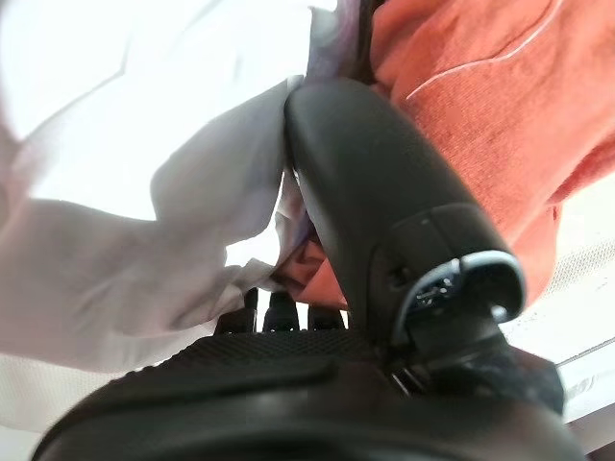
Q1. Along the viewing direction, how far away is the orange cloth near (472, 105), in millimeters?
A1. 109

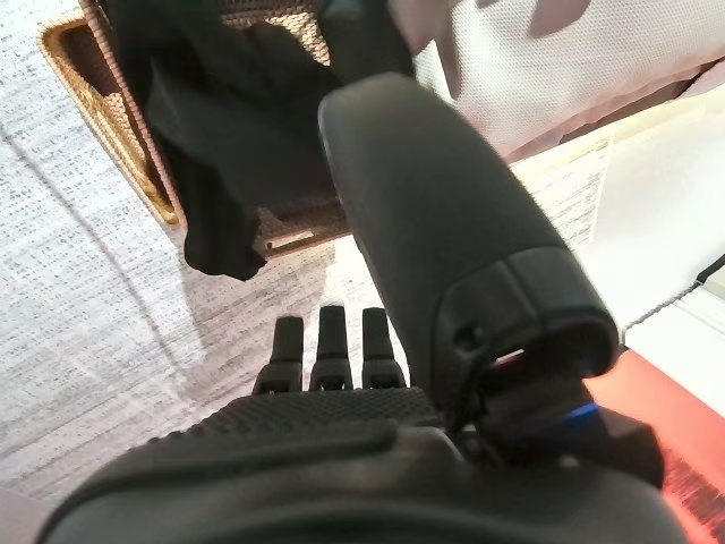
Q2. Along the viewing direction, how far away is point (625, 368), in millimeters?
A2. 2258

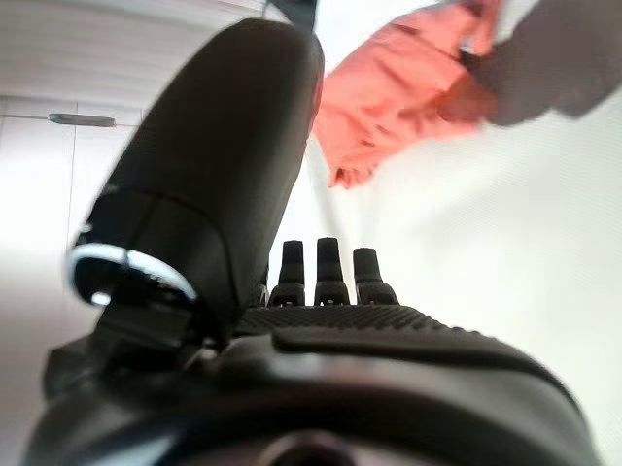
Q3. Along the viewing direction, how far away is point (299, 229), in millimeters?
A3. 728

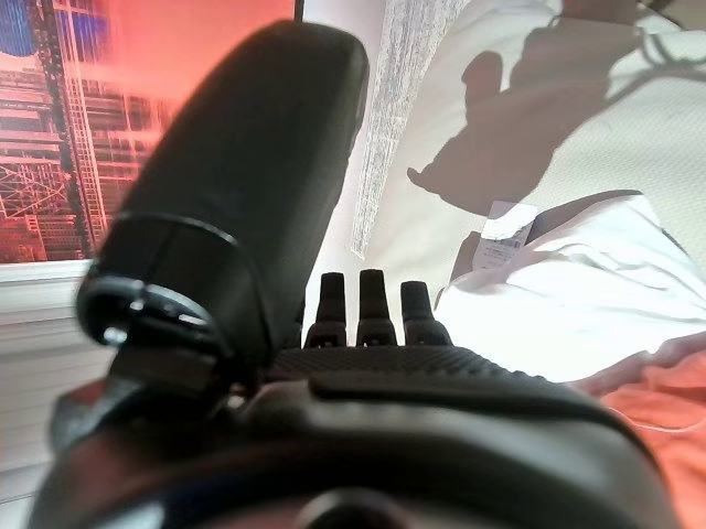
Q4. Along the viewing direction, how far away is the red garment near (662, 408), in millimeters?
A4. 194

